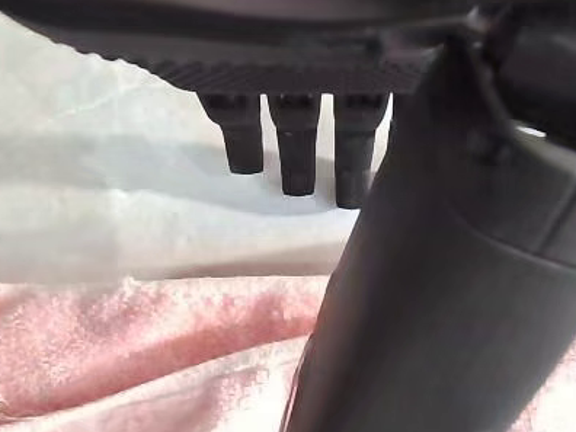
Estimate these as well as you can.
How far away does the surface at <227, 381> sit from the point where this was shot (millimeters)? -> 158
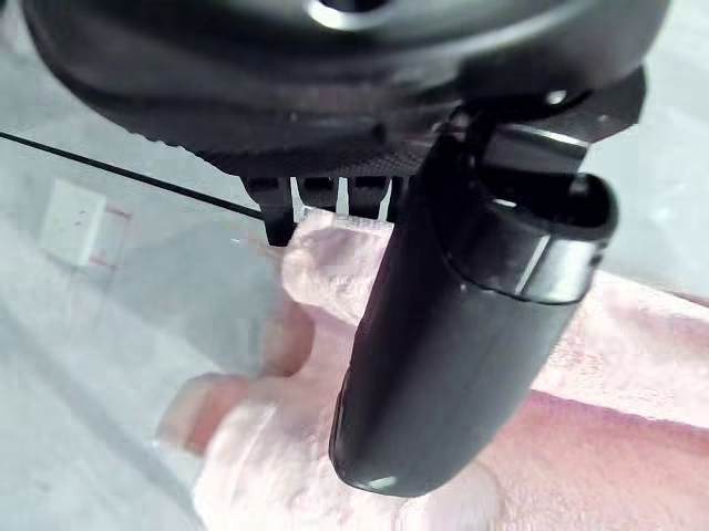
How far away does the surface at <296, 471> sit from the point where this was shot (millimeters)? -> 108
